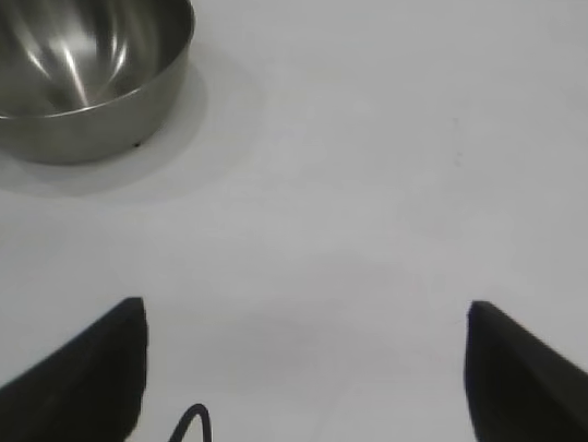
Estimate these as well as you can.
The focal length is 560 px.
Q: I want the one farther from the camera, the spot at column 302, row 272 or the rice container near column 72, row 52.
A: the rice container near column 72, row 52
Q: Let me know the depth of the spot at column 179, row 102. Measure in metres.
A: approximately 0.464 metres
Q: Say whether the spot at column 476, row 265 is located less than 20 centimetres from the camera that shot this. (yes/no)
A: no
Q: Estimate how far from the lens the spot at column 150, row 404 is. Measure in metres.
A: approximately 0.311 metres
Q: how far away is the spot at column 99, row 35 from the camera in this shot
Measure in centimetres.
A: approximately 47.3 centimetres
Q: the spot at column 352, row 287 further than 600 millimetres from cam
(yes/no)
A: no
